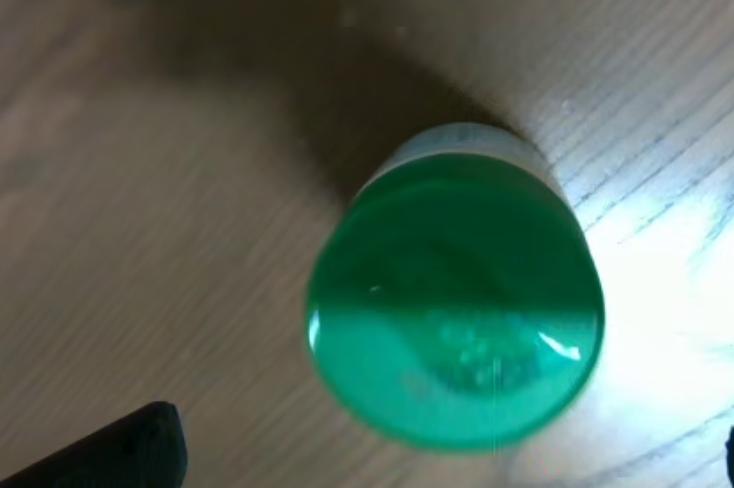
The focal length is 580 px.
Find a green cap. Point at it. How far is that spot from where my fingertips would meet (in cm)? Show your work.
Where the fingertips would meet: pixel (445, 435), depth ≈ 9.5 cm
Green cap: pixel (457, 329), depth ≈ 12.1 cm
Forward = object depth − fingertip depth = 12.1 − 9.5 = 2.6 cm
Right of the fingertips ≈ 0.2 cm
Down from the fingertips ≈ -1.3 cm
Total distance = √(forward² + right² + down²) = √(2.6² + 0.2² + (-1.3)²) = 2.9 cm
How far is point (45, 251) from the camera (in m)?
0.215
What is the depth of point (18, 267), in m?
0.218
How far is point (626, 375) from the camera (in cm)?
21.8
